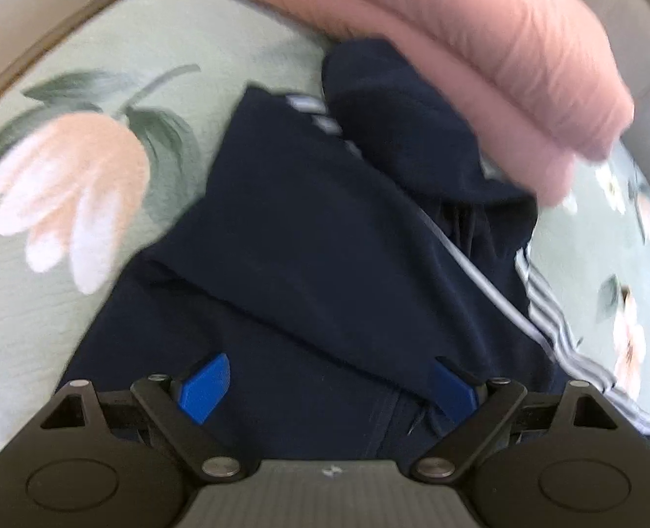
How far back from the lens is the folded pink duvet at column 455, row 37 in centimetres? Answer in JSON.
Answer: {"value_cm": 33.5}
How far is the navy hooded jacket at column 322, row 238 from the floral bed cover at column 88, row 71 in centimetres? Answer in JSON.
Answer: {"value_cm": 30.4}
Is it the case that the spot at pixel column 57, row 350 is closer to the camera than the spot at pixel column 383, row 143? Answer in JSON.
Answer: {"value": true}
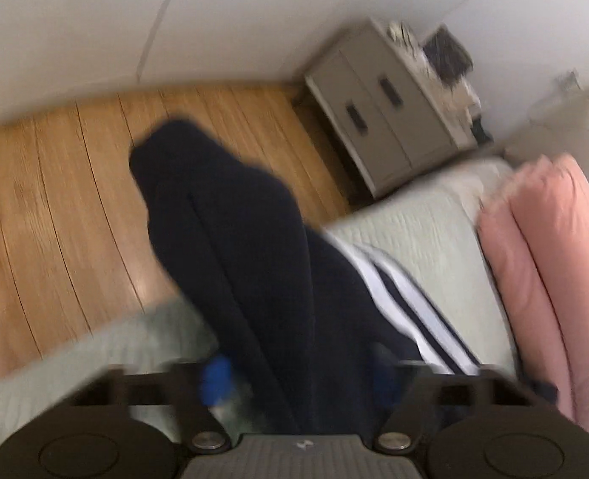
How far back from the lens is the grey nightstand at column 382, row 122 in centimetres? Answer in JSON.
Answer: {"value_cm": 91.2}
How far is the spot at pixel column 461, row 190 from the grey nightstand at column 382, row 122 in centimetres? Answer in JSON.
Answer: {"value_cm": 57.7}
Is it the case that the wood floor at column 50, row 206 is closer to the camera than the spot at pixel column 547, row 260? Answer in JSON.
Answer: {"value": false}
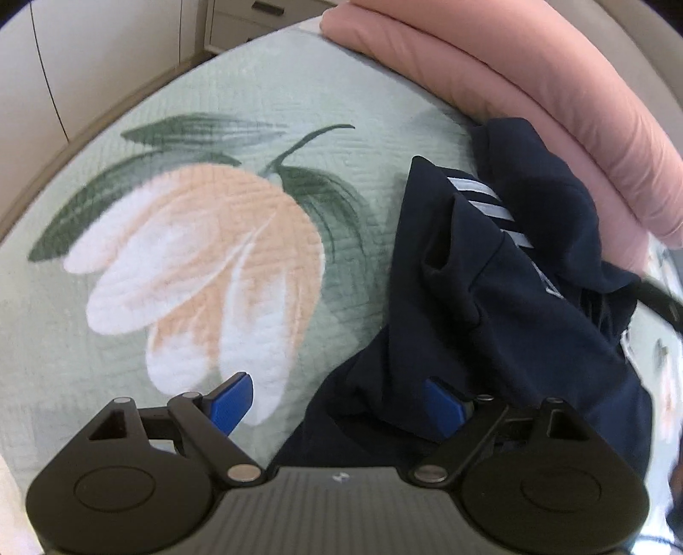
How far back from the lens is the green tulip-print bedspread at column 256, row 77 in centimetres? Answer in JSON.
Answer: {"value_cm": 24.4}
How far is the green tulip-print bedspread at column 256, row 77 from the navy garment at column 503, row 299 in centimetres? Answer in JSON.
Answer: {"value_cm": 29.3}
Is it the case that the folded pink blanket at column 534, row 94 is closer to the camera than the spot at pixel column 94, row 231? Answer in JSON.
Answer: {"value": false}
